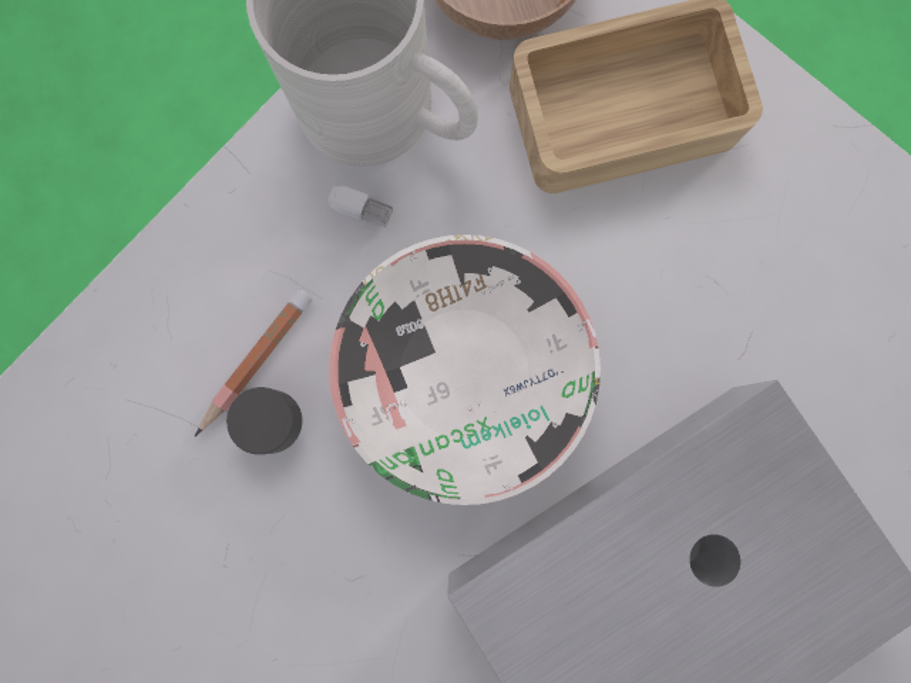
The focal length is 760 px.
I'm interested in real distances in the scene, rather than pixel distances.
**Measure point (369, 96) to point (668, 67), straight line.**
0.20 m.

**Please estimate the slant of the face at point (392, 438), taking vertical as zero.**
41 degrees.

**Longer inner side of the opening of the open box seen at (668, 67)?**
0.11 m.

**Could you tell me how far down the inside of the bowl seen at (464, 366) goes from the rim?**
0.04 m.

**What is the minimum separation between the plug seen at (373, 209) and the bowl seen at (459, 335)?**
0.04 m.

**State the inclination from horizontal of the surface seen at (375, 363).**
46 degrees.

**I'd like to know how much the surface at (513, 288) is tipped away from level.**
48 degrees.

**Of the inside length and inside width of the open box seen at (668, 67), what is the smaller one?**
0.07 m.

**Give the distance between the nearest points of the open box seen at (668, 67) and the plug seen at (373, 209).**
0.09 m.

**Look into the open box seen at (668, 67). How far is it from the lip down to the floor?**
0.03 m.

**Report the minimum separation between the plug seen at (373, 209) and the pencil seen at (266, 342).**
0.05 m.

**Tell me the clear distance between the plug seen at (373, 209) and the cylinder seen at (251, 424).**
0.11 m.

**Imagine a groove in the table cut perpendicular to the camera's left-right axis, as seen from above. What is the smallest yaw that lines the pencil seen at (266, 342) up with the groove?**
38 degrees.

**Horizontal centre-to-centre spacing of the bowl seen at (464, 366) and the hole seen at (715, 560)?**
0.15 m.

